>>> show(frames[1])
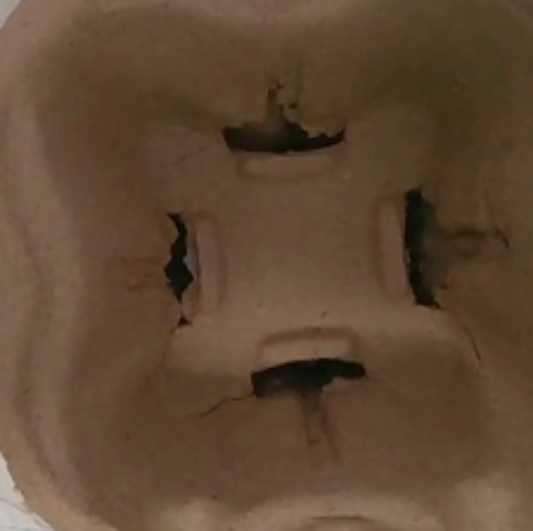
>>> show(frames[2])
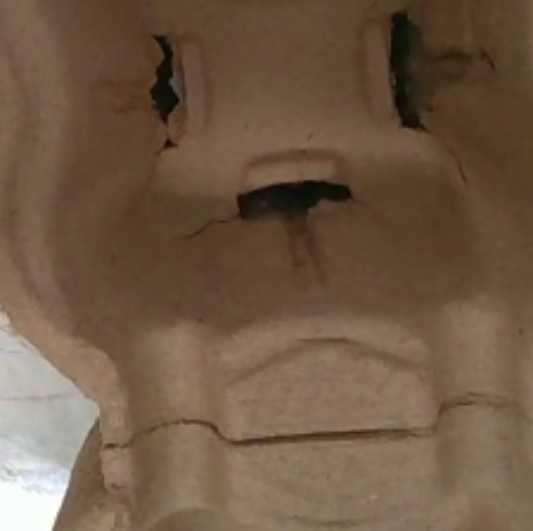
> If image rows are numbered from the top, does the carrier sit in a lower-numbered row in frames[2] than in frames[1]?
yes
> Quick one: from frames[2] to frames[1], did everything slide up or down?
down
